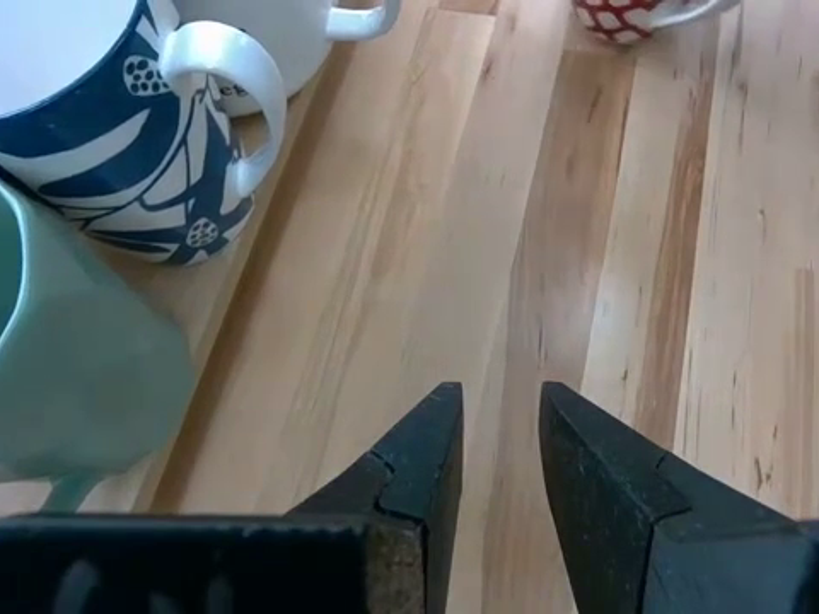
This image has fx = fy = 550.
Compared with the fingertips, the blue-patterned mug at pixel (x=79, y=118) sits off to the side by 11.5 cm left.
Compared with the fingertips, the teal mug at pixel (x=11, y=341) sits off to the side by 11.6 cm left.
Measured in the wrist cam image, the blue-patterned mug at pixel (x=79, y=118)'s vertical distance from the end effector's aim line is 5.4 cm up.
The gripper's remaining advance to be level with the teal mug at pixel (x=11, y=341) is 2.3 cm.
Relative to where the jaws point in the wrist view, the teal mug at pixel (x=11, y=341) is 0.4 cm up.
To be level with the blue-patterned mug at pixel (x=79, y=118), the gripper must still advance 6.3 cm.
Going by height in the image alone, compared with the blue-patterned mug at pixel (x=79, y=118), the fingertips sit lower.
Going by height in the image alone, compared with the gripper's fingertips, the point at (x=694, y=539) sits lower.
